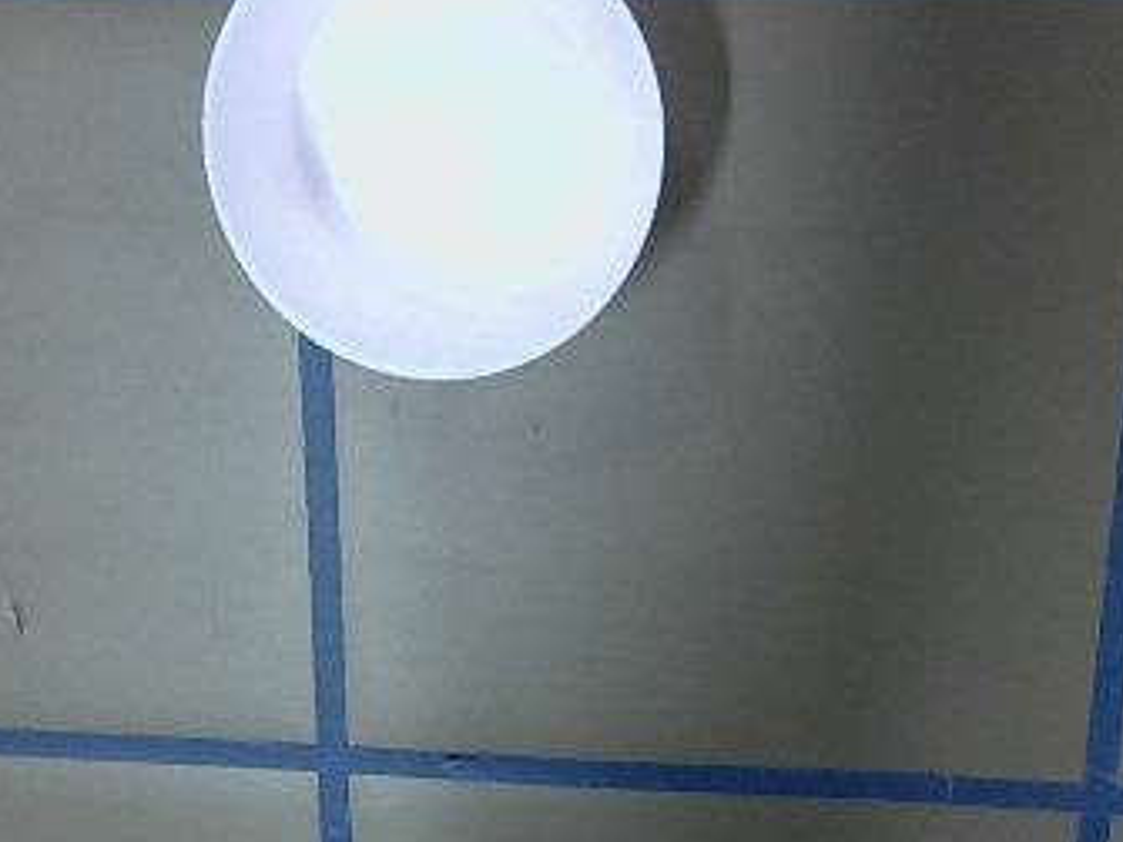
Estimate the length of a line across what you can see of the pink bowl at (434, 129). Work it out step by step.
Real size ≈ 12.2 cm
Edges: (202, 135), (665, 135)
Size in the image = 665 - 202 = 463 px
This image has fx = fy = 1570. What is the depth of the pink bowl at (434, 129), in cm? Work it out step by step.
Depth = focal length * real size / size in the image = 1570 * 12.2 / 463 = 41.4 cm
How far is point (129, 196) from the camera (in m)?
0.465
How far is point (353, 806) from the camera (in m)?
0.528
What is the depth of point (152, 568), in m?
0.507
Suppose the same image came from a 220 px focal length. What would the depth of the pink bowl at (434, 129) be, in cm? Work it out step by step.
Depth = focal length * real size / size in the image = 220 * 12.2 / 463 = 5.8 cm
